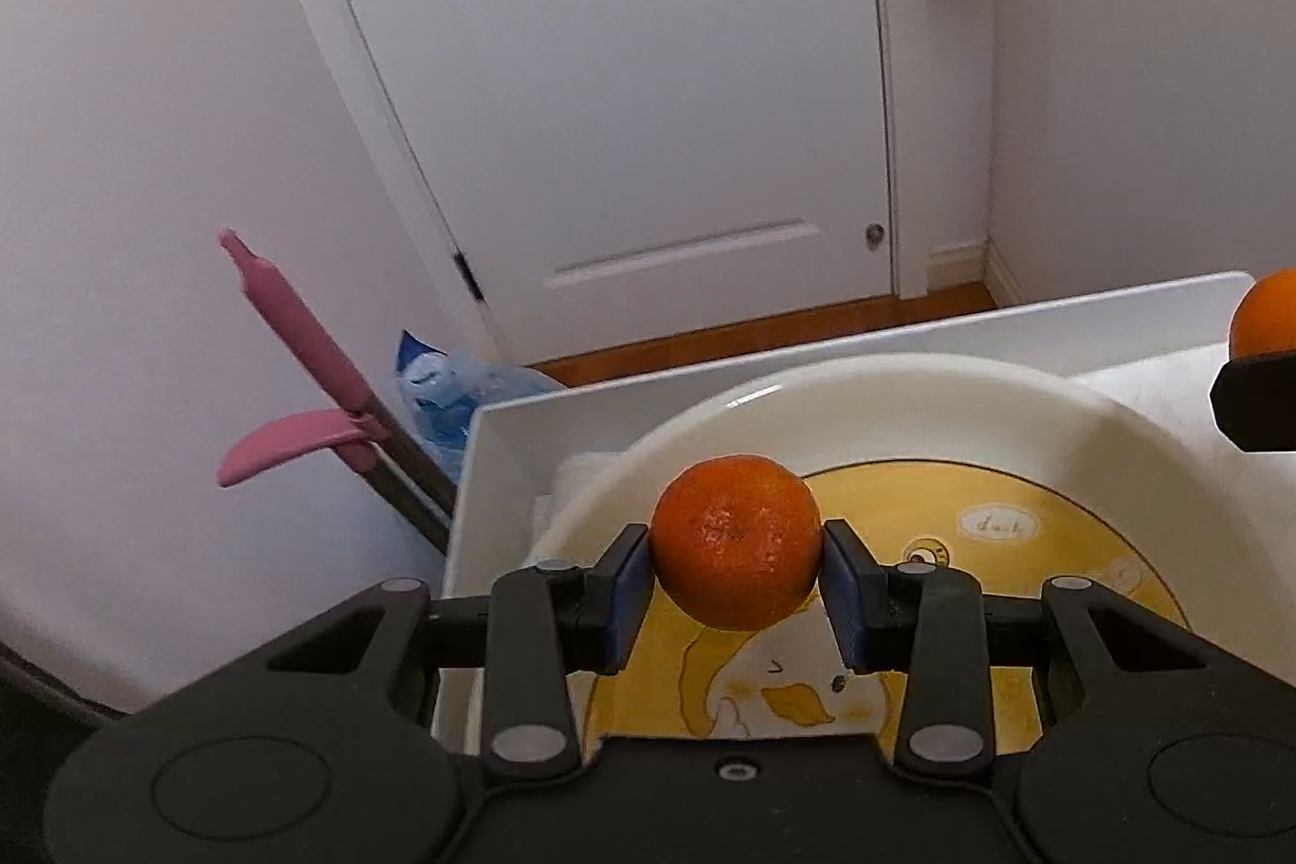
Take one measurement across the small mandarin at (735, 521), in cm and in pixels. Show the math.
Real size ≈ 3.7 cm
Edges: (735, 455), (735, 631)
Size in pixels = 631 − 455 = 176 px
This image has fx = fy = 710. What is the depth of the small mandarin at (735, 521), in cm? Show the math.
Depth = focal length × real size / size in pixels = 710 × 3.7 / 176 = 14.9 cm
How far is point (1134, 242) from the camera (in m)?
0.76
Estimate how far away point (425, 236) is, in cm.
112.5
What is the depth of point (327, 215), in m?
0.86
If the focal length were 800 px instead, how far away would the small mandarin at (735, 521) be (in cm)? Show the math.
Depth = focal length × real size / size in pixels = 800 × 3.7 / 176 = 16.8 cm
